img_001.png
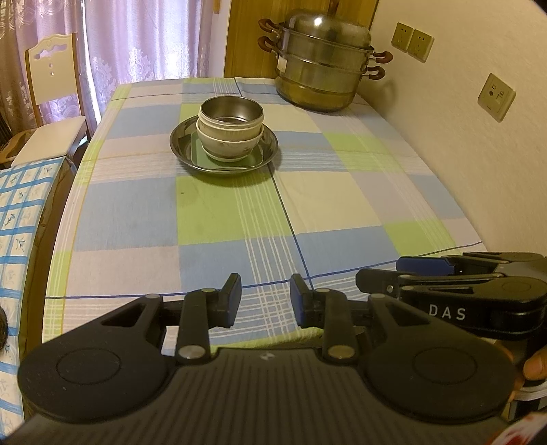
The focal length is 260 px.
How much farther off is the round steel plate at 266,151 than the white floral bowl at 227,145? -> ~7.8 cm
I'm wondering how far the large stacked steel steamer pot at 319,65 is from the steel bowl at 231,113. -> ~29.5 cm
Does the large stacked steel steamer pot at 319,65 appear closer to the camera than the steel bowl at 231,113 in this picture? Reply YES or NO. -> NO
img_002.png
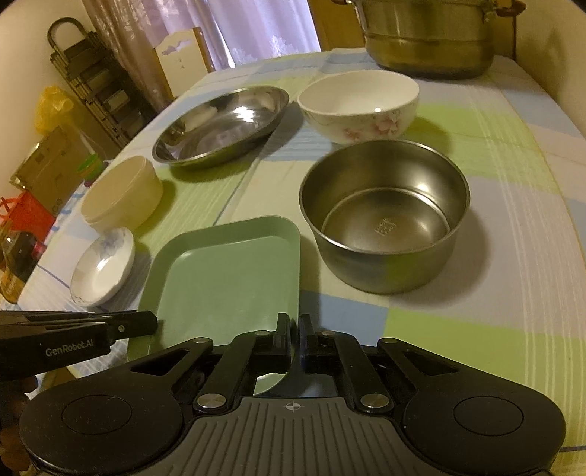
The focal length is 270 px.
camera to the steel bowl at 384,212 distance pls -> ~21.5 cm
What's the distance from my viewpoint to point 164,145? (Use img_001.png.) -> ~49.2 cm
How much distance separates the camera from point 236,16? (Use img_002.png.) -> ~124.9 cm
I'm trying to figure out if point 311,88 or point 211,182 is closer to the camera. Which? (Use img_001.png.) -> point 211,182
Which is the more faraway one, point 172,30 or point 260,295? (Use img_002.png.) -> point 172,30
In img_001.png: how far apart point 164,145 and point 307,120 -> ~37.4 cm
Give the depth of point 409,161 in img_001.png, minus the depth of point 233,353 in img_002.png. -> 53.3 cm
